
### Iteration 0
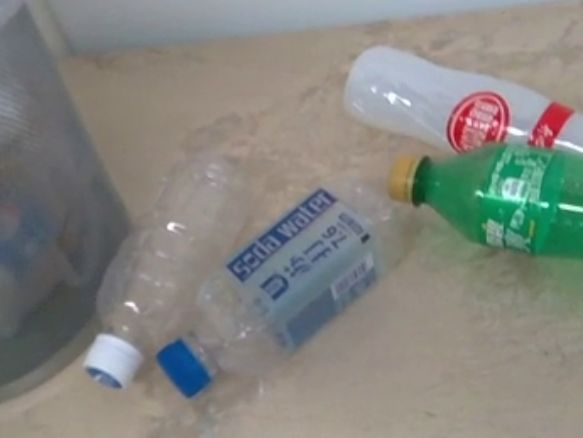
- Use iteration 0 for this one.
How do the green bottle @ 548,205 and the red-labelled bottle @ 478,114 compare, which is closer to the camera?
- The green bottle.

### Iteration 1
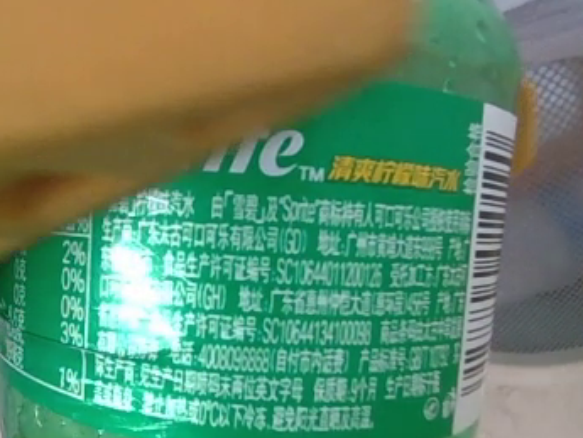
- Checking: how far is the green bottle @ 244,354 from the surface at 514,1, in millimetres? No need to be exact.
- It's about 185 millimetres.
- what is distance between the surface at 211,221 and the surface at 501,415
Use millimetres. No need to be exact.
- The distance is about 373 millimetres.
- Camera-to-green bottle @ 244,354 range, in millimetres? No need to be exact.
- About 55 millimetres.
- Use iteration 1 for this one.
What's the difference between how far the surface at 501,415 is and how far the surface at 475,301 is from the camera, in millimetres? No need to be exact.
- 319 millimetres, approximately.
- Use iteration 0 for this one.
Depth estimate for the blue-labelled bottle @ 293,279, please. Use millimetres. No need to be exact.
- About 370 millimetres from the camera.
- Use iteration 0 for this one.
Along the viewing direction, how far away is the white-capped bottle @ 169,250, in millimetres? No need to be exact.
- 406 millimetres, roughly.
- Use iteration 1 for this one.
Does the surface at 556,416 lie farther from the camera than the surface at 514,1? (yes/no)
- yes
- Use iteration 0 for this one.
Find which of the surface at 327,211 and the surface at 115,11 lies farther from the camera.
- The surface at 115,11.
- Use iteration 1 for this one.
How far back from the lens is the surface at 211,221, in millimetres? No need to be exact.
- Close to 53 millimetres.
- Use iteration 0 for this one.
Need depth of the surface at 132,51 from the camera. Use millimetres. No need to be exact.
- 676 millimetres or so.
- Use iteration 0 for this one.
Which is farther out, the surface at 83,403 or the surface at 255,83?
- The surface at 255,83.
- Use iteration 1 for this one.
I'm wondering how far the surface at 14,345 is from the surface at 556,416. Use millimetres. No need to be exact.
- Around 368 millimetres, point to point.
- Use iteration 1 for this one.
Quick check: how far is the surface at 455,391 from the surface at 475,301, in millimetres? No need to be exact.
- Roughly 9 millimetres in a straight line.
